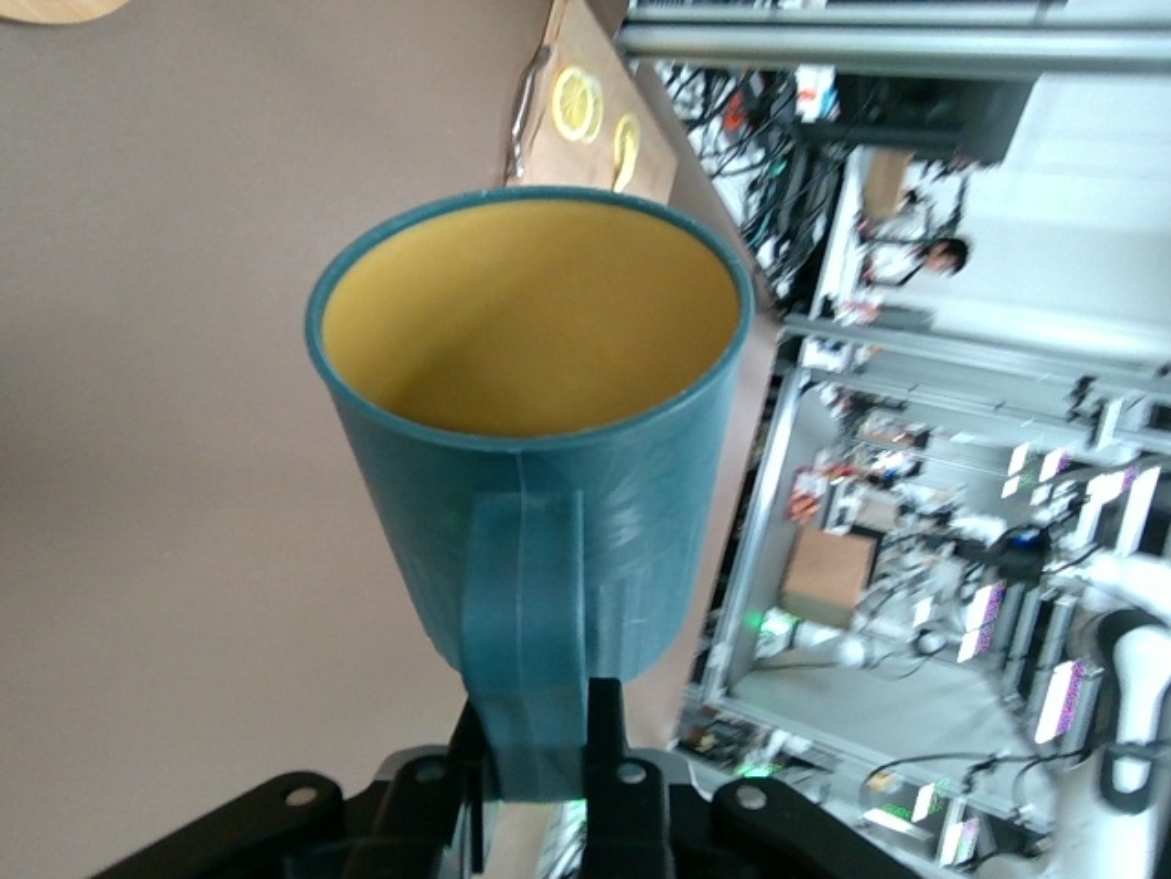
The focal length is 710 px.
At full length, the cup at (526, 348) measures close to 0.109 m.
